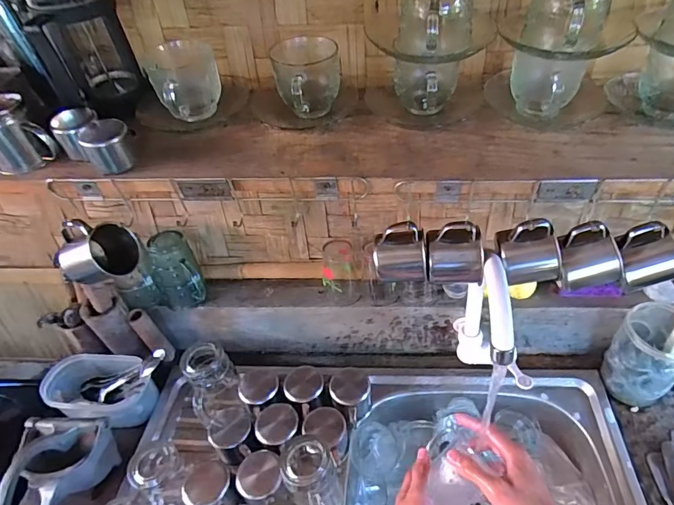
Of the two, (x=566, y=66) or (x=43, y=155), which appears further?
(x=43, y=155)

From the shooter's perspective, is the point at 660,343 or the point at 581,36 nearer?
the point at 581,36

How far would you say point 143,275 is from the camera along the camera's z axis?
74.0 cm

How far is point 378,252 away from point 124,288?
18.98 inches

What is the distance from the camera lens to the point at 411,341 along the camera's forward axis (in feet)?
2.581

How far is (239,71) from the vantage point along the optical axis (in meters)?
0.606

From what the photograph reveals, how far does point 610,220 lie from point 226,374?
2.163ft

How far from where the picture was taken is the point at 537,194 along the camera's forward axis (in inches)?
17.85

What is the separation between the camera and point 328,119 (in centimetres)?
53.7

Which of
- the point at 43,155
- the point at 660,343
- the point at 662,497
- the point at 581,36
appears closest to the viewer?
the point at 581,36

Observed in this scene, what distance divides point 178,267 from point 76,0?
0.390m

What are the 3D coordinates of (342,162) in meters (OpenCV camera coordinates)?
(0.007, -0.098, 0.482)

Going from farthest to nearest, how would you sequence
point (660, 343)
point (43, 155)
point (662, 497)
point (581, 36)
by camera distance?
point (660, 343) > point (662, 497) > point (43, 155) > point (581, 36)

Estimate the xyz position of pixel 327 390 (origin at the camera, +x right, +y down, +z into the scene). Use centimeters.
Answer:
(-1.4, 22.3, 71.6)

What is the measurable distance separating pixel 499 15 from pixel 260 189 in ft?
1.188

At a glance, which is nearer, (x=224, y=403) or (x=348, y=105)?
(x=348, y=105)

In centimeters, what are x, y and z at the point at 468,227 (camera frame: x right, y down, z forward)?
(14.5, -2.7, 47.4)

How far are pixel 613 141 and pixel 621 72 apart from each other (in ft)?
0.477

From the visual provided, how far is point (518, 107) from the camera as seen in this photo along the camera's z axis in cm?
52.2

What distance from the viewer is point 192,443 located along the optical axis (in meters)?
0.757

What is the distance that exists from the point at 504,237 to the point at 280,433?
1.421ft

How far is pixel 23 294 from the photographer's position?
929 mm

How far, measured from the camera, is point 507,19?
20.81 inches
